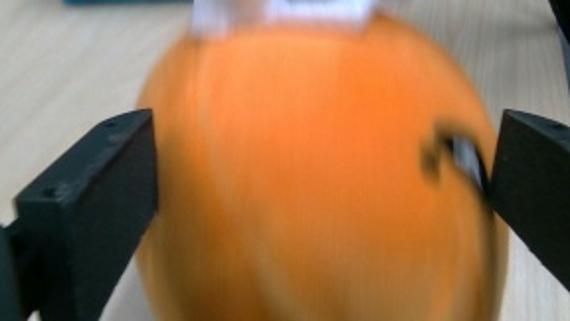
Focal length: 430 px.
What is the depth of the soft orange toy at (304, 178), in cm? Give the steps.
Physical size ≈ 6.7 cm
Endpoints: (159, 178), (468, 178)
Apparent size = 468 - 159 = 309 px
Depth = focal length · physical size / apparent size = 430 · 6.7 / 309 = 9.3 cm
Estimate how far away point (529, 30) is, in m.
0.28
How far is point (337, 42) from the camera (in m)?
0.12
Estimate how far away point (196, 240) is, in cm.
10.0
